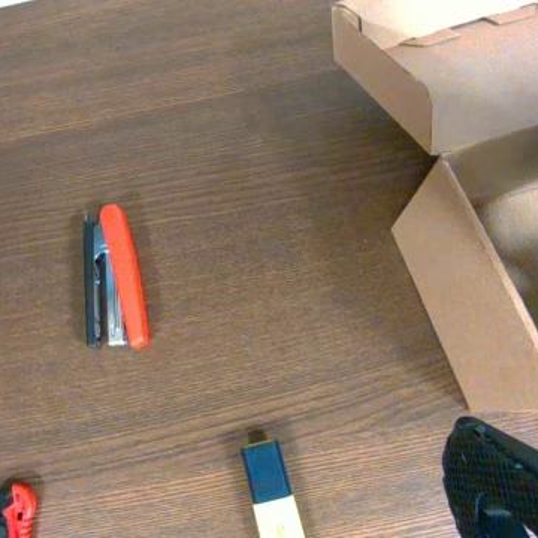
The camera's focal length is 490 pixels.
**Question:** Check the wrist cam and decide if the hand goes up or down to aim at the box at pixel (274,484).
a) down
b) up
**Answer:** a

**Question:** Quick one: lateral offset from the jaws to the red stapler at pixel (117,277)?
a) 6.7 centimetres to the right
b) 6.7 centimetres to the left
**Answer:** b

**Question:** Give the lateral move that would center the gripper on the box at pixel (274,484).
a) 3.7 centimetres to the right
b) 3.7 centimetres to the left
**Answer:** a

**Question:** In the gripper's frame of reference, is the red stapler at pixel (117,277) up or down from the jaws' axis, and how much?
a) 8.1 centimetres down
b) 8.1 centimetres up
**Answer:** a

